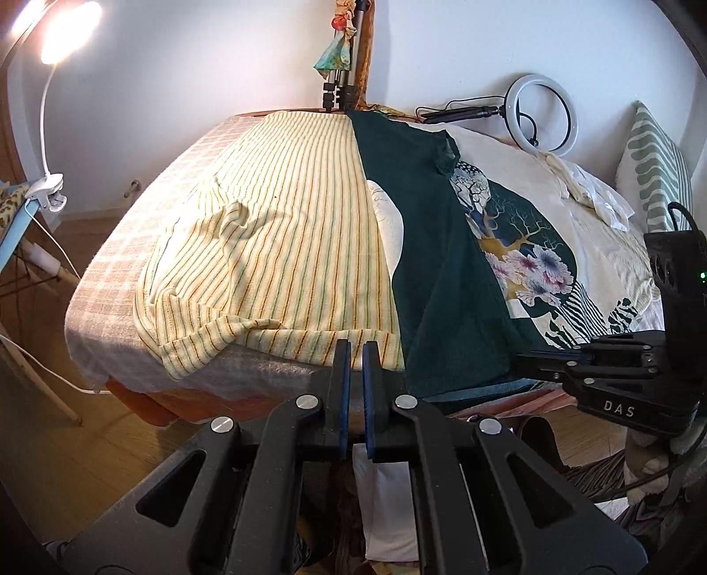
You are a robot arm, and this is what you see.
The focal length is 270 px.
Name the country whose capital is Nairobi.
Nairobi is the capital of Kenya.
Need depth of the yellow striped garment at (274, 230) from the camera. Answer in a sentence.
The yellow striped garment at (274, 230) sits about 254 millimeters away.
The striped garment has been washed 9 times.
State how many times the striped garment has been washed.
9 times
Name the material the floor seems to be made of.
Wood or wood-look laminate
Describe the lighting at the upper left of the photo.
A bright lamp there is overexposed and casts a glow on the nearby wall.
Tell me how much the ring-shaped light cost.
Can't tell from the photo
